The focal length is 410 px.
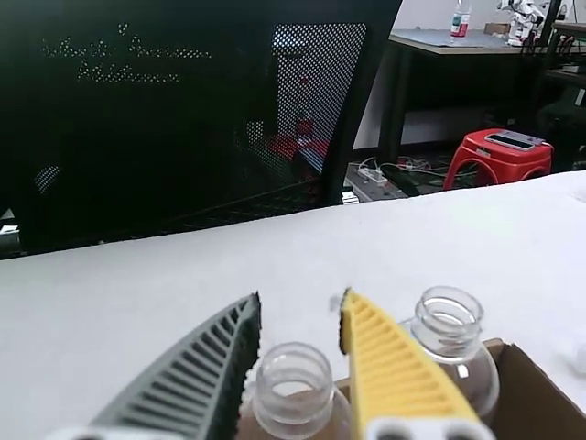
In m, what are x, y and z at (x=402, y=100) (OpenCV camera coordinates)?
(0.583, -0.650, 2.241)

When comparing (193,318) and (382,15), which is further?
(382,15)

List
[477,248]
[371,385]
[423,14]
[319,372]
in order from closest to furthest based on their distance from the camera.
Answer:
[371,385] < [319,372] < [477,248] < [423,14]

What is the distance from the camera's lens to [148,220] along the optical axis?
0.580 meters

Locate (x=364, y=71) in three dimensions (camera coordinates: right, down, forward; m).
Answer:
(0.089, -0.190, 0.528)

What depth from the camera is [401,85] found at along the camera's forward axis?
7.234 ft

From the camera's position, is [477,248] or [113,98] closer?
[477,248]

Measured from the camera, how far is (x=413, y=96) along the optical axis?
223.2 centimetres

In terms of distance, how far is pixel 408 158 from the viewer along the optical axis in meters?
2.431

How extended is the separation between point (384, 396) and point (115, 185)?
52.8 centimetres

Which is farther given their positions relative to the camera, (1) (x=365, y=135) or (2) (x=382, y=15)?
(1) (x=365, y=135)

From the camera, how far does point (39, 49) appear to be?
408 mm

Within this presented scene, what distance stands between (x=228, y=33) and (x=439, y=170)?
203.6 centimetres

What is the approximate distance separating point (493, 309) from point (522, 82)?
215.1 cm

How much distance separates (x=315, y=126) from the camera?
574mm

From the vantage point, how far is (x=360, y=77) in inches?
21.09

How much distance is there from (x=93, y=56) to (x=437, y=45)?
158.2cm

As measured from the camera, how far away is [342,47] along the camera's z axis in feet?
1.641

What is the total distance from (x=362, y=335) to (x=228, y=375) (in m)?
0.033

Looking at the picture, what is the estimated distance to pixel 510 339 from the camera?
27.7cm

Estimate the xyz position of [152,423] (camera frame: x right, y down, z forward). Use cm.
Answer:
(-2.6, 3.7, 7.5)

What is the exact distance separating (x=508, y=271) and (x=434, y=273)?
0.202 feet

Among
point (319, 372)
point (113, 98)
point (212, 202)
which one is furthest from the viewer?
point (212, 202)
